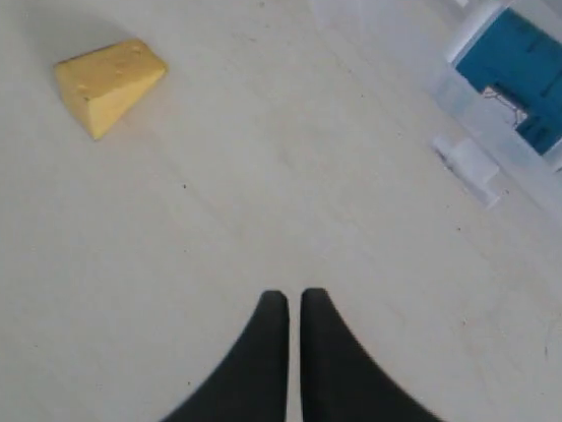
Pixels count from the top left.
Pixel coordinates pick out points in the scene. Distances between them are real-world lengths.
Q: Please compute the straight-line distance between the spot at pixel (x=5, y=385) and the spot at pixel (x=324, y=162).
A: around 250 mm
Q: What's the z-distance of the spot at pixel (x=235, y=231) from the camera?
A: around 336 mm
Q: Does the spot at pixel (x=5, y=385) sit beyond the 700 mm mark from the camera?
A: no
